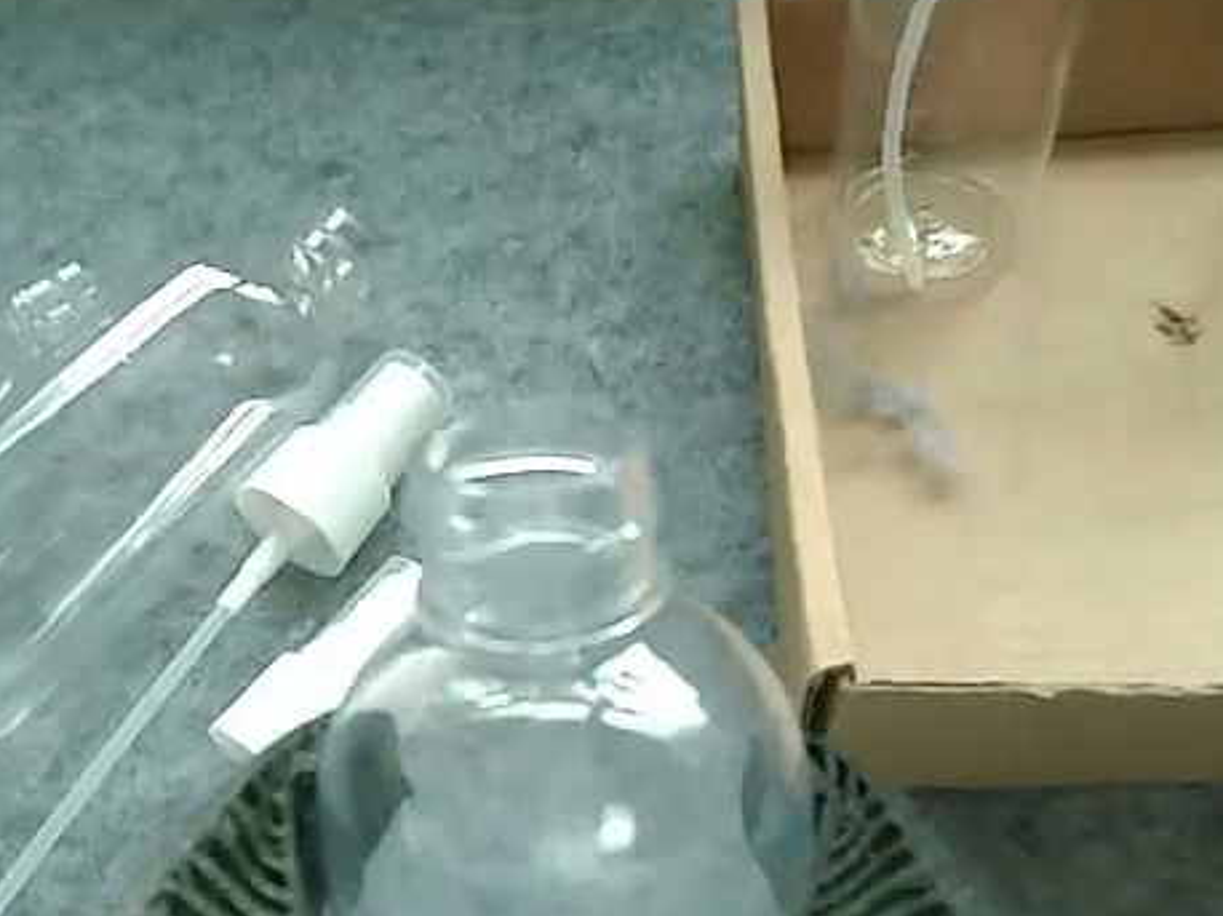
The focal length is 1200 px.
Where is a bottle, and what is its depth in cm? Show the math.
Position in the image: (567, 802)
Opposite edges: (319, 782), (810, 782)
Apparent size = 810 − 319 = 491 px
Physical size ≈ 4.4 cm
Distance from the camera = focal length × physical size / apparent size = 1200 × 4.4 / 491 = 10.8 cm
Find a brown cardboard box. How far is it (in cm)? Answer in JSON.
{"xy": [1168, 583], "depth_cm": 20.5}
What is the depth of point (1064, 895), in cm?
18.1
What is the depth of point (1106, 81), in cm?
25.5
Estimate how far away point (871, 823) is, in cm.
10.6
